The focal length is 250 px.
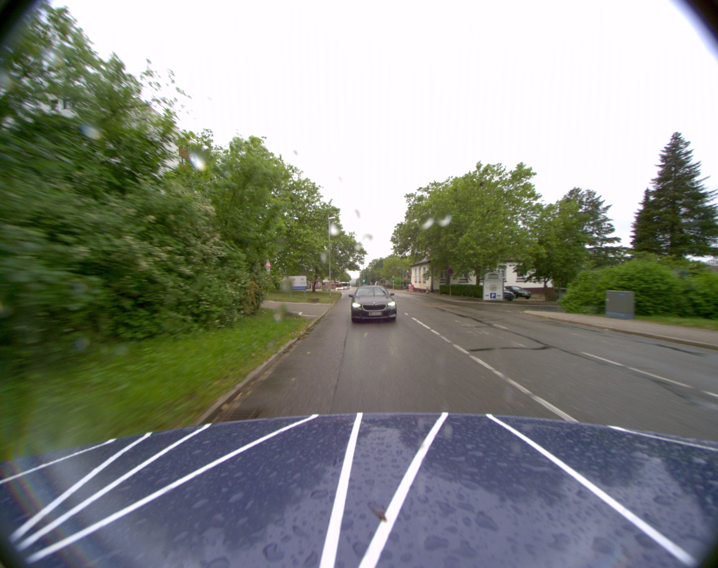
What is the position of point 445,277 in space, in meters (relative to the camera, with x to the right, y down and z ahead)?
(13.27, -1.48, 39.39)

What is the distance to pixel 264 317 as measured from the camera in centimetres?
1087

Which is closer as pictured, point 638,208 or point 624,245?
point 638,208

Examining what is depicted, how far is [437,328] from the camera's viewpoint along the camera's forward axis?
8940mm

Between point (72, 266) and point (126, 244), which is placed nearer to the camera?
point (72, 266)

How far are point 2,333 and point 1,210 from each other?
1572mm

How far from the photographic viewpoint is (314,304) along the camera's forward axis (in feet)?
65.0

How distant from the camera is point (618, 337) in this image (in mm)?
7733

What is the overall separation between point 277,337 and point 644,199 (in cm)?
4668

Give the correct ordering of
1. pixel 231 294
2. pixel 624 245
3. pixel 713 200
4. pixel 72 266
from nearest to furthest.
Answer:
pixel 72 266
pixel 231 294
pixel 713 200
pixel 624 245

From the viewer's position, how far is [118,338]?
15.9 feet

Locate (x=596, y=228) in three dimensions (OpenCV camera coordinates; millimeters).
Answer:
(35848, -8765, 38251)

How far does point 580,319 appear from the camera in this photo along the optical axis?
10730 mm

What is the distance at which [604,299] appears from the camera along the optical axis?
11255mm

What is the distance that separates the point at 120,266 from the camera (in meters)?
4.60

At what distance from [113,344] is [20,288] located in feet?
11.3

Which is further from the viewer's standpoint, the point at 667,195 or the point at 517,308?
the point at 667,195

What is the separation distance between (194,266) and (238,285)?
167cm

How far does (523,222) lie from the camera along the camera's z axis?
71.8ft

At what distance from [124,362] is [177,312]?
8.68 feet

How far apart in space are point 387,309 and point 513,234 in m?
13.9

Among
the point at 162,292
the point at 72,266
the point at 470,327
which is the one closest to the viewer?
the point at 72,266

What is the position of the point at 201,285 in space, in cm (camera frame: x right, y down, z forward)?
(-435, -4, 693)
